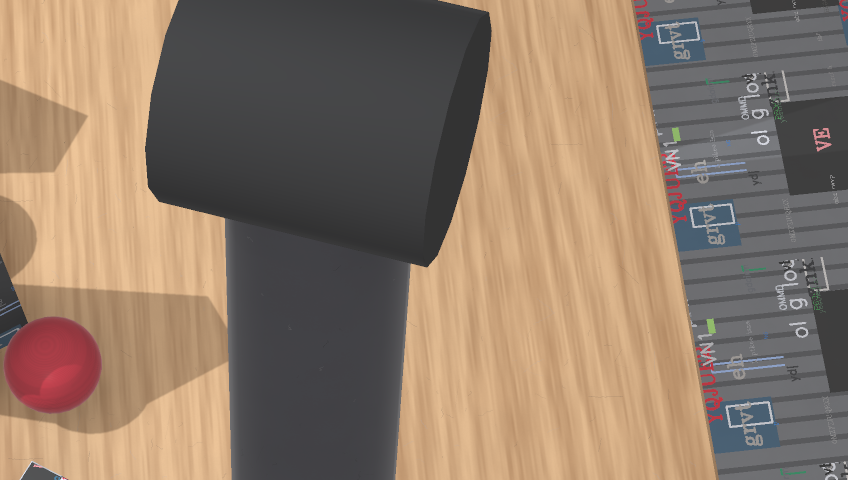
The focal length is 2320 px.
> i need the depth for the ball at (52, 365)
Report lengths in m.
1.33m
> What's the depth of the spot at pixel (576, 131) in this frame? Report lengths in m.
1.45m
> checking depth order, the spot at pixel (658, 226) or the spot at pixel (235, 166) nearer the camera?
the spot at pixel (235, 166)
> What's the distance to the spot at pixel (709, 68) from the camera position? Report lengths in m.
2.43m
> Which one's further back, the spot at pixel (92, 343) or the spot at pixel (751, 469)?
the spot at pixel (751, 469)
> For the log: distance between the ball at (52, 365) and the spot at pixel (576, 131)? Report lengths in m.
0.36m
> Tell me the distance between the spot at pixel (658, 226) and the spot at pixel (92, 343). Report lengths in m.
0.35m
